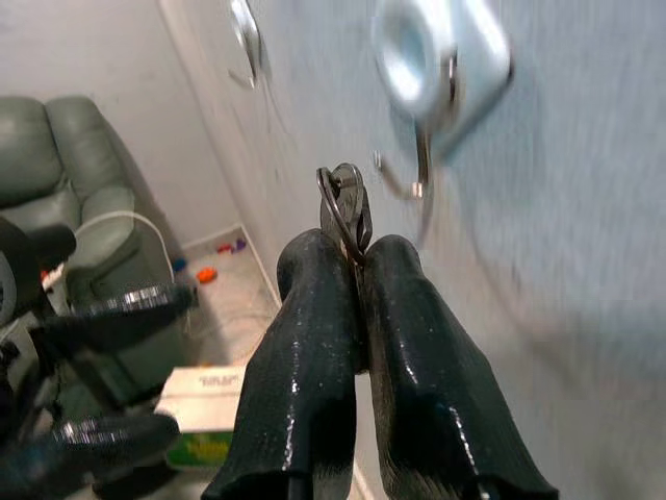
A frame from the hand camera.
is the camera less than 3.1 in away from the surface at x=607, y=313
nope

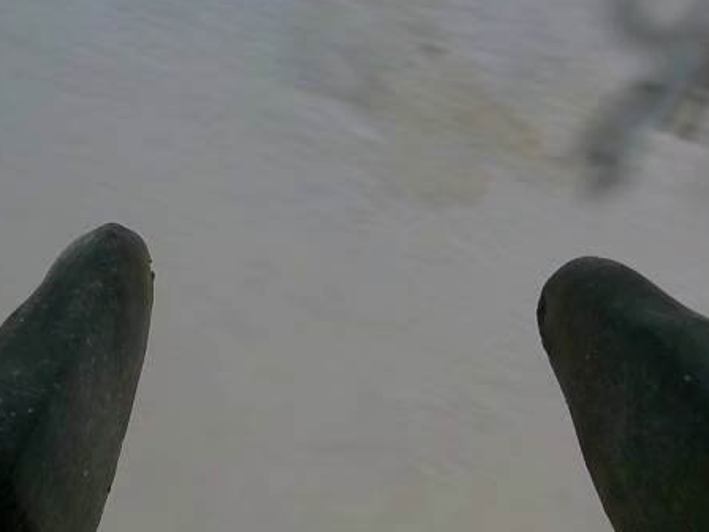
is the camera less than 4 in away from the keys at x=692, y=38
nope

